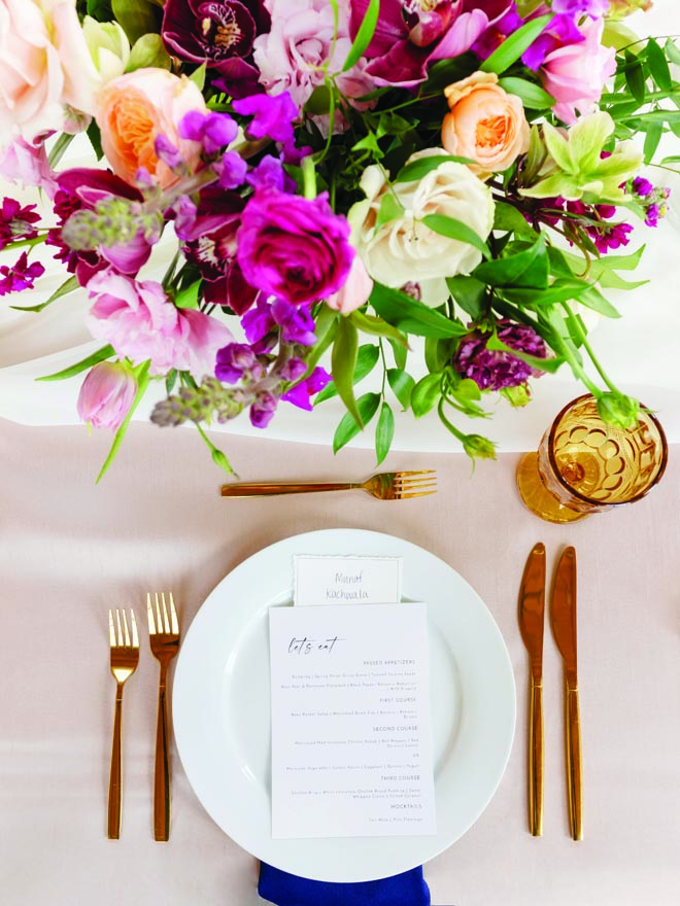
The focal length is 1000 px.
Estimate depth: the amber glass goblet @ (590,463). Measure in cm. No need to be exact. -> 80
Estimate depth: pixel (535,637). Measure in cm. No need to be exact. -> 78
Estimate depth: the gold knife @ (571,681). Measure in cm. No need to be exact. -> 78
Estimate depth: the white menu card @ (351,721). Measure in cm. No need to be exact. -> 76
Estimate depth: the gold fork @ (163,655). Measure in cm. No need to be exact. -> 77
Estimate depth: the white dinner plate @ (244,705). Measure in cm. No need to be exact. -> 76
